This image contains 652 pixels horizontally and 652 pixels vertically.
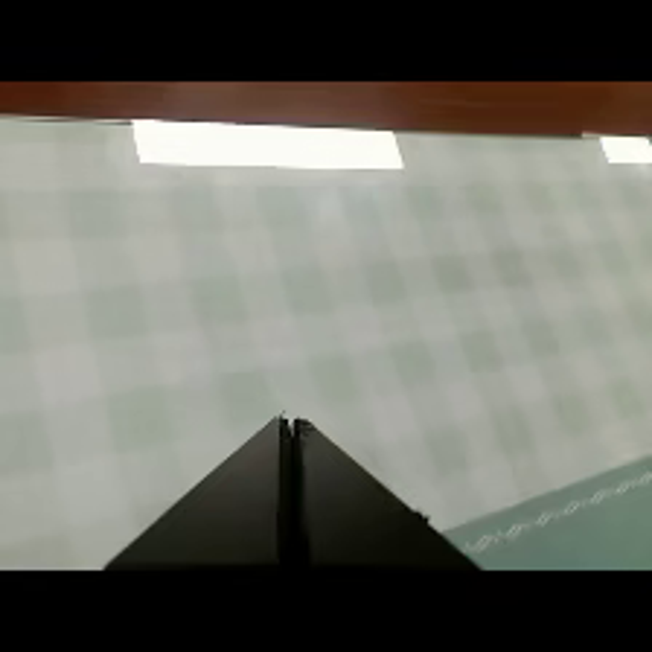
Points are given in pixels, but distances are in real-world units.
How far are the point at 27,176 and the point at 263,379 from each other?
0.709ft

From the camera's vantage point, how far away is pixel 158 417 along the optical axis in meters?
0.46

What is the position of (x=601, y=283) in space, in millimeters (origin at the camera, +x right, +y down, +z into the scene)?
(304, -55, 714)

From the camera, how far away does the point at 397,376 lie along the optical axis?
0.56 meters

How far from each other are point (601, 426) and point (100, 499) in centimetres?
45.2

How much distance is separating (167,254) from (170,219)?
1.17 inches

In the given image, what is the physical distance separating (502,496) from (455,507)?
0.161ft

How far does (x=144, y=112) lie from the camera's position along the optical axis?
0.54 metres

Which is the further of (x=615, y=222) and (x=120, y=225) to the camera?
(x=615, y=222)

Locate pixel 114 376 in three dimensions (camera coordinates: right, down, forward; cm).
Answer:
(-12.4, 2.6, 46.0)

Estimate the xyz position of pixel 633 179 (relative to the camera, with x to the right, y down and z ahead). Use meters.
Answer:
(0.380, -0.183, 0.806)

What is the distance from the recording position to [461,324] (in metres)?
0.61

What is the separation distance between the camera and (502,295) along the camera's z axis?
645mm

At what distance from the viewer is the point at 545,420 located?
2.019 ft

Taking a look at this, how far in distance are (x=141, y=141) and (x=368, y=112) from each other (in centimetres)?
22.6

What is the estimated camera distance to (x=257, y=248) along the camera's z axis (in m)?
0.54

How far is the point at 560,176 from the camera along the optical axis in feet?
2.45

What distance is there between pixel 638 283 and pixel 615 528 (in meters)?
0.27

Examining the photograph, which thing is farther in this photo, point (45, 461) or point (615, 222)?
point (615, 222)

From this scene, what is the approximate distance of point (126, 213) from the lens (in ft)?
1.66

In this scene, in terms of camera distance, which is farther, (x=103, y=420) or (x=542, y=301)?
(x=542, y=301)
